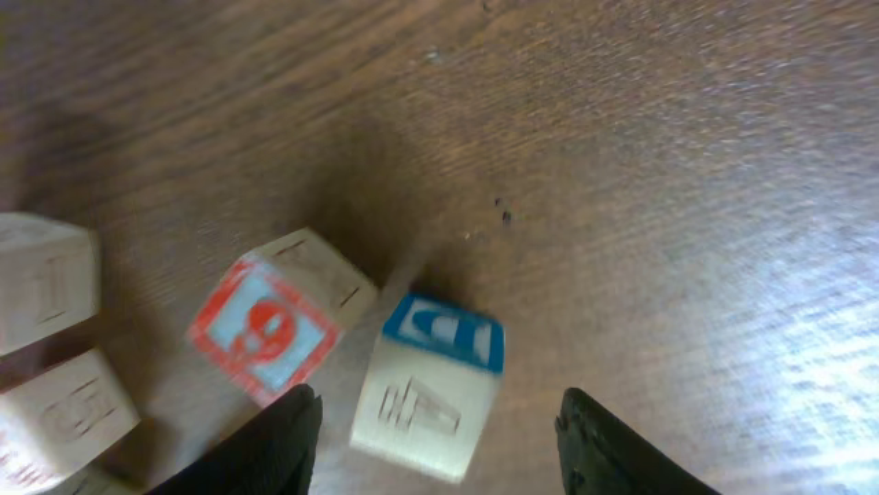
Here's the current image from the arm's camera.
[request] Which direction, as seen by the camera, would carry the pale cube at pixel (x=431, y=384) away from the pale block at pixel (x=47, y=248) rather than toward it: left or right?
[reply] right
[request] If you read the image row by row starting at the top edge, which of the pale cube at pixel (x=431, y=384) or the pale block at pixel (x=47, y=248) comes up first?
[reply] the pale block
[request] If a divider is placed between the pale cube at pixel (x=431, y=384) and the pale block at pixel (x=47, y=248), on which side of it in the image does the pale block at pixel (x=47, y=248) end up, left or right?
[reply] left
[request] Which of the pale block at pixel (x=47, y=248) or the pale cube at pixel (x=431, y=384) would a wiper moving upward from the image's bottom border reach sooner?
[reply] the pale cube
